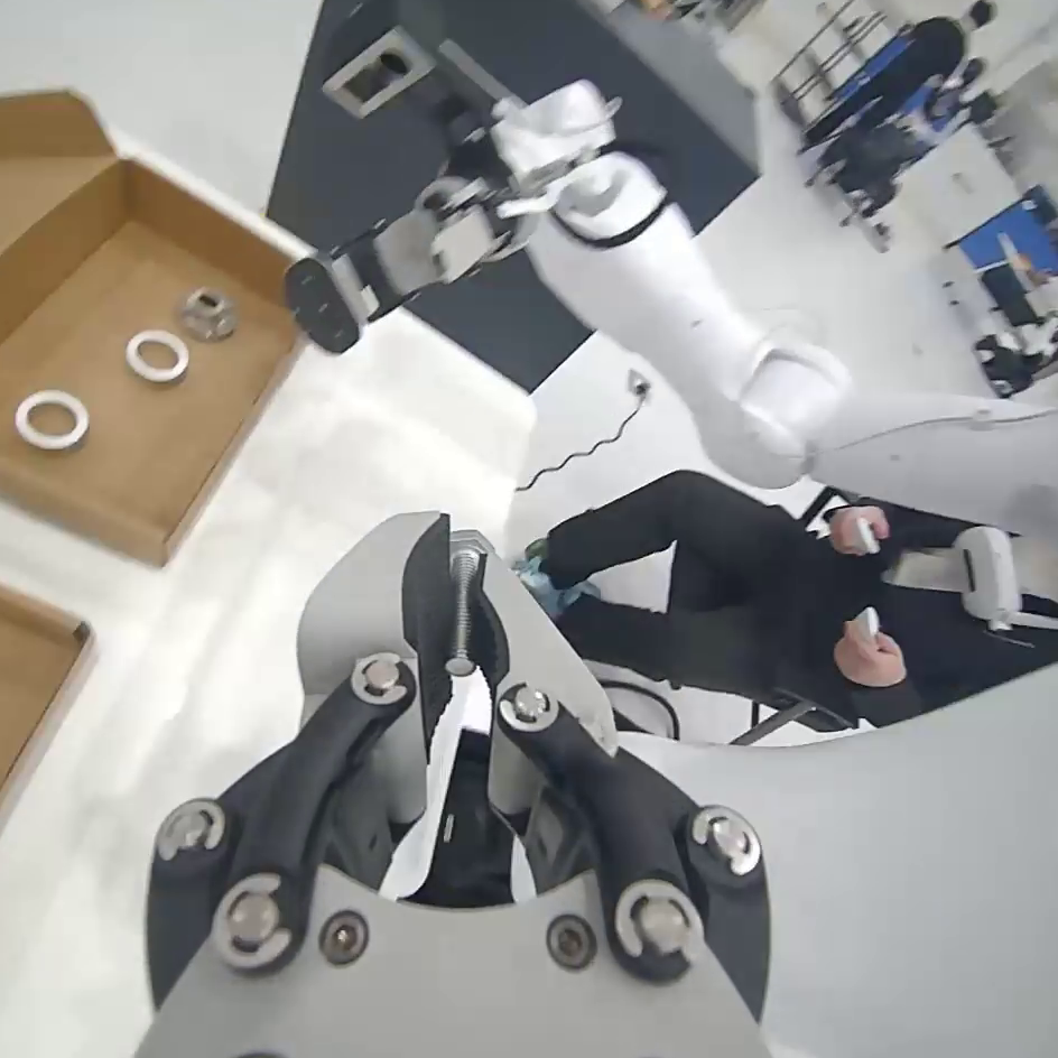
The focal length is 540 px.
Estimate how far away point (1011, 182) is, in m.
4.301
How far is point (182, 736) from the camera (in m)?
0.406
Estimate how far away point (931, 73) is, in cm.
337.2
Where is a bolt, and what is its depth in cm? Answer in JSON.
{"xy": [467, 559], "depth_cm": 13.1}
